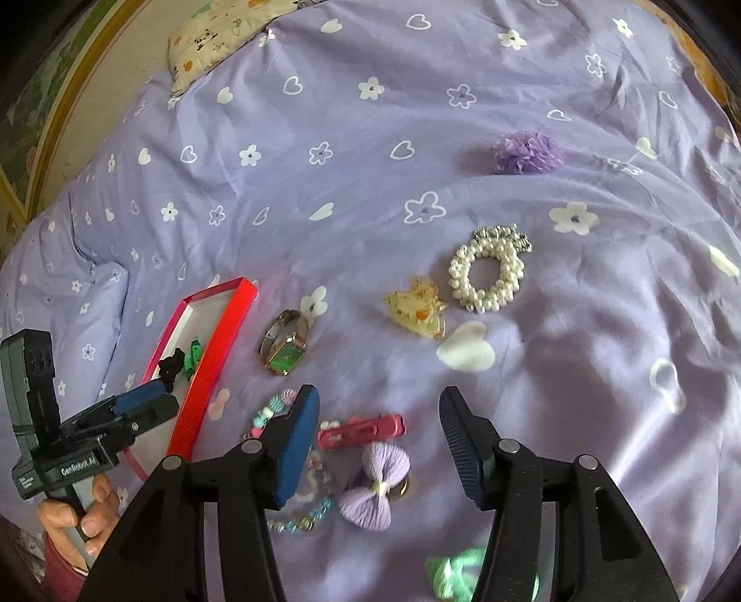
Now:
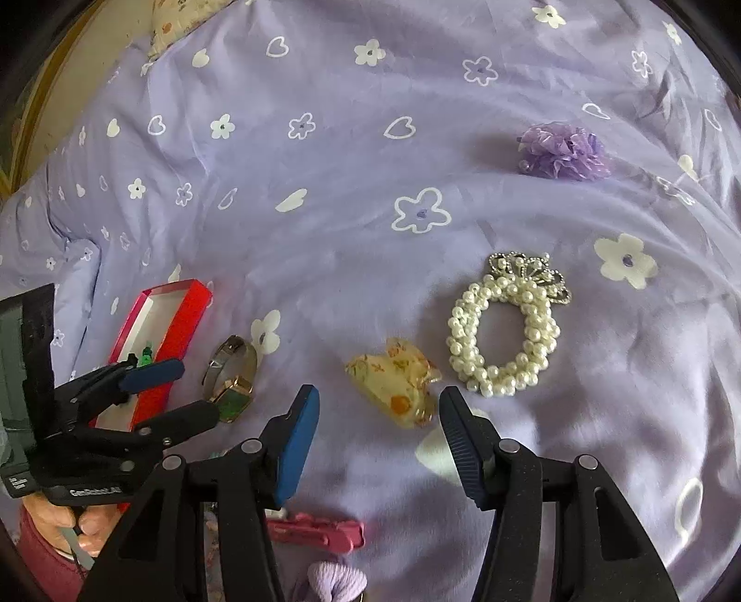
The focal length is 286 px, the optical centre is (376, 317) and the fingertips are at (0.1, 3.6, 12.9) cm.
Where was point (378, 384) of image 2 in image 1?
[406, 306]
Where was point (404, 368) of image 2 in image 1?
[422, 295]
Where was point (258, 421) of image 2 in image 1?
[313, 364]
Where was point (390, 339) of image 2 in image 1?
[411, 279]
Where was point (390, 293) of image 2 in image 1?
[408, 261]
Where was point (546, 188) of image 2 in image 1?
[514, 181]
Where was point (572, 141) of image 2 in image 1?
[528, 143]
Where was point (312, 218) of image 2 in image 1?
[341, 222]
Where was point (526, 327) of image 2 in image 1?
[501, 265]
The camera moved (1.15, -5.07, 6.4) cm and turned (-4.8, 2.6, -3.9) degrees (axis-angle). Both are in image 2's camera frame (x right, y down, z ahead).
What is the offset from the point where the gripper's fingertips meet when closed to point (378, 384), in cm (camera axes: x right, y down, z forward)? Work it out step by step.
Same point in image 1: (406, 306)
Lens distortion: small
With the camera's turn undone = (406, 306) rotated by (4.8, -2.6, 3.9) degrees = (395, 284)
Parallax in y = 284 - 384 = -100 px
Pixels from centre = 284 - 317 = -33 px
Depth = (focal length · move down - pixels from centre · move ahead) / parallax = (286 · (-5.07) - (-33) · 6.4) / (-100) = (-1450.02 - (-211.2)) / (-100) = -1238.82 / (-100) = 12.4 cm
Right of the camera = (x - centre x) · depth / focal length = (378 - 376) · 12.4 / 286 = 0.1 cm
Down from the camera = (y - centre y) · depth / focal length = (384 - 317) · 12.4 / 286 = 2.9 cm
Offset = (right, down, depth) - fingertips = (0.1, 2.9, 12.4) - (0.1, 3.6, 12.9) = (0.0, -0.7, -0.5) cm
Between the fingers? yes
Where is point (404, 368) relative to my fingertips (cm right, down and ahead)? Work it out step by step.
Same point in image 1: (422, 295)
Lens distortion: small
With the camera's turn undone = (422, 295) rotated by (4.8, -2.6, 3.9) degrees = (411, 274)
Parallax in y = 274 - 368 = -94 px
Pixels from centre = 274 - 317 = -43 px
Depth = (focal length · move down - pixels from centre · move ahead) / parallax = (286 · (-5.07) - (-43) · 6.4) / (-94) = (-1450.02 - (-275.2)) / (-94) = -1174.82 / (-94) = 12.5 cm
Right of the camera = (x - centre x) · depth / focal length = (404 - 376) · 12.5 / 286 = 1.2 cm
Down from the camera = (y - centre y) · depth / focal length = (368 - 317) · 12.5 / 286 = 2.2 cm
Offset = (right, down, depth) - fingertips = (1.2, 2.2, 12.5) - (0.1, 3.6, 12.9) = (1.1, -1.4, -0.4) cm
Between the fingers? maybe
